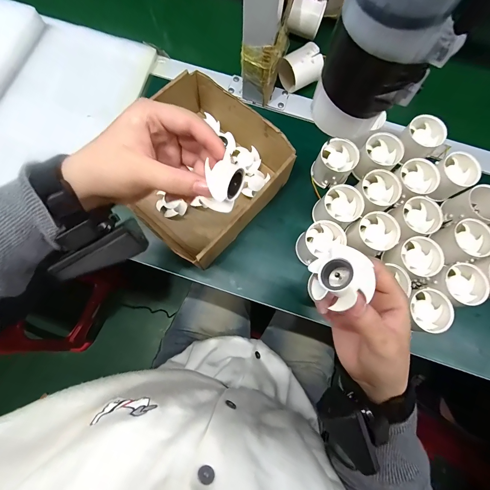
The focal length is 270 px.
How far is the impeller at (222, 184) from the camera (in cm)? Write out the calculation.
Edge pixels: (226, 155), (226, 213)
Actual size: about 4.0 cm
Apparent size = 213 - 155 = 58 px
Depth = focal length * actual size / apparent size = 270 * 4.0 / 58 = 18.6 cm
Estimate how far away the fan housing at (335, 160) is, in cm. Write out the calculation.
Edge pixels: (349, 141), (318, 186)
Actual size: about 7.9 cm
Apparent size = sqrt((349 - 318)^2 + (186 - 141)^2) = 55 px
Depth = focal length * actual size / apparent size = 270 * 7.9 / 55 = 38.8 cm
